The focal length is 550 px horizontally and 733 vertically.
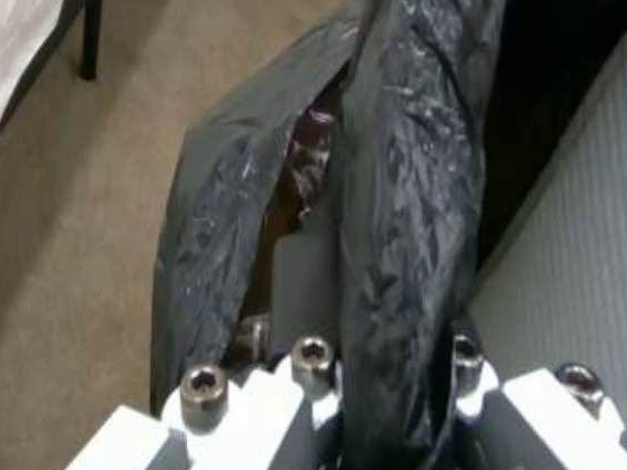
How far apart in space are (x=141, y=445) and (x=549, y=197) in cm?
17.8

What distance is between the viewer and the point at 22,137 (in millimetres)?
774

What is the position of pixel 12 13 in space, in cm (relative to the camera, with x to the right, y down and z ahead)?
(-20.2, -11.1, 35.9)

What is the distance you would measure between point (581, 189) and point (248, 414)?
16.4 cm

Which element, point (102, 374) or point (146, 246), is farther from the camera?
point (146, 246)

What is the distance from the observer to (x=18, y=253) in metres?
0.691

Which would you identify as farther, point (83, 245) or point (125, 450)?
point (83, 245)

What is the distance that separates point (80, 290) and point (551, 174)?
63.3 centimetres

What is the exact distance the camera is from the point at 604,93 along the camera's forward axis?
0.647 ft

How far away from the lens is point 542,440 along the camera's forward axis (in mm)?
74

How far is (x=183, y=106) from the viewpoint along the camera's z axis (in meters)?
0.934

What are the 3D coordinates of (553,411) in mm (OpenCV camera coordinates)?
(34, 19, 79)

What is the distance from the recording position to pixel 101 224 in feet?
2.497

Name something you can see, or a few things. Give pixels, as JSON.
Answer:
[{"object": "black bag", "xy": [413, 159]}]

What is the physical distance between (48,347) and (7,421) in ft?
0.262

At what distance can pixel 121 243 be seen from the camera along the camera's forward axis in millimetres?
761

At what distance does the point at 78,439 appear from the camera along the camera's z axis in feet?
2.027

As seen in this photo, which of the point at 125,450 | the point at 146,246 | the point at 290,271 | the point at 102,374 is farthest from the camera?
the point at 146,246
